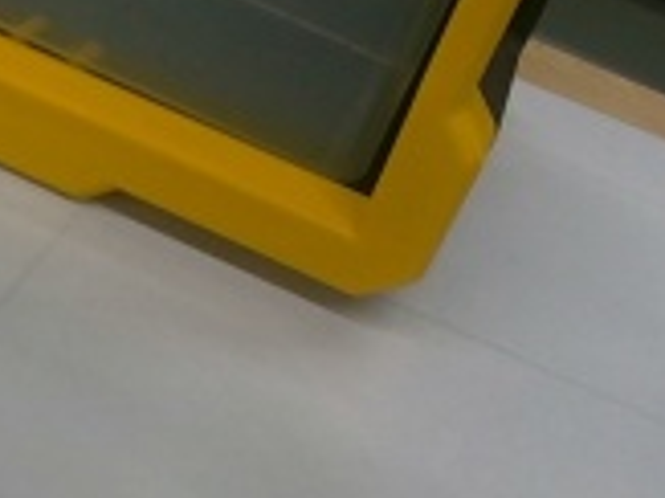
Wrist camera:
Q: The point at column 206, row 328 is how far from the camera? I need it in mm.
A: 186
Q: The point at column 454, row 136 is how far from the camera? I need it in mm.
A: 169
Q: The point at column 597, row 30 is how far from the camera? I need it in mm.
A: 1477
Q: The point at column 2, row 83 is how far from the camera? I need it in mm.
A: 187
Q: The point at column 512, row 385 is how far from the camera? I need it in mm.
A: 203
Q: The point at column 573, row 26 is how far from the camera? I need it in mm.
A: 1490
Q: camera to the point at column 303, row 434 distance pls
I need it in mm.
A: 173
